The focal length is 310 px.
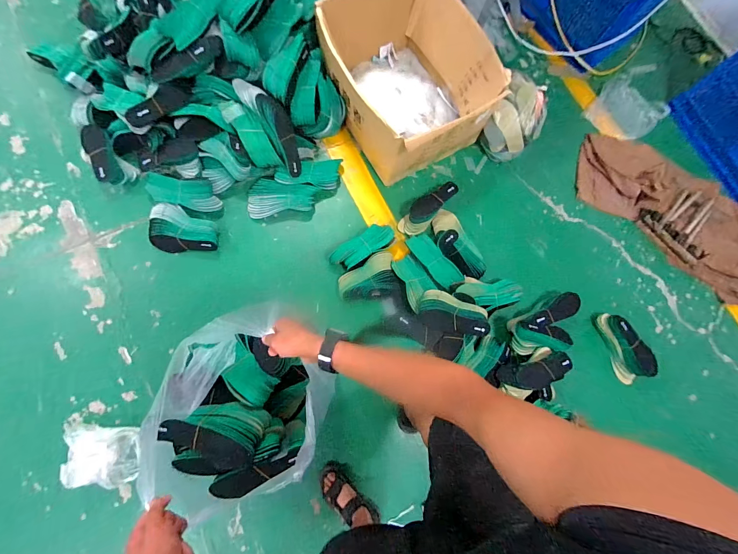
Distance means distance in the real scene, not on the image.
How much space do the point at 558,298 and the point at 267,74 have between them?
1.60m

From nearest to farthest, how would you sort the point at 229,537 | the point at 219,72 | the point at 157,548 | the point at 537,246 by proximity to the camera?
1. the point at 157,548
2. the point at 229,537
3. the point at 219,72
4. the point at 537,246

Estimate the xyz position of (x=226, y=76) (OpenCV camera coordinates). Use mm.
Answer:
(-572, -805, 1254)

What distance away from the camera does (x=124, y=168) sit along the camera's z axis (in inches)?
53.09

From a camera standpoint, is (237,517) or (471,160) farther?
(471,160)

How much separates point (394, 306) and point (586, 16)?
210.2 centimetres

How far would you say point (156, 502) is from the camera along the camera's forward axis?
1.603 ft

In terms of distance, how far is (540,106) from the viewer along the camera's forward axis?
1449mm

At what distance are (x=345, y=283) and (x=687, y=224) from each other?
1.80 meters

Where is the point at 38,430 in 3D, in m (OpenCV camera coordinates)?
(-1.247, 0.577, 1.178)

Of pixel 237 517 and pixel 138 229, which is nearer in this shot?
pixel 237 517

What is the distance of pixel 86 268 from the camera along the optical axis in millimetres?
1281

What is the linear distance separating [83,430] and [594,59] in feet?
10.46

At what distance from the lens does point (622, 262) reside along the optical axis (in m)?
1.54

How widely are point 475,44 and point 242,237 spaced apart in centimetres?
136.0

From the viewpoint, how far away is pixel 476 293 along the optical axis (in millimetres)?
1320

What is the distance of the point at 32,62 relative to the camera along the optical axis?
1399 millimetres

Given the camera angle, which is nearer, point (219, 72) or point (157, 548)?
point (157, 548)

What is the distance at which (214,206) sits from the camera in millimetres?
1351

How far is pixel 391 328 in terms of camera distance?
128.7 cm

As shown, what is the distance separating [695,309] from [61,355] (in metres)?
2.75

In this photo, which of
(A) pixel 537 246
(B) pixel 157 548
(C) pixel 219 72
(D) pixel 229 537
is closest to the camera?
(B) pixel 157 548

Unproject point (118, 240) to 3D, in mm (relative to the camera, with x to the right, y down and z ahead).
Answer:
(-1059, -153, 1321)
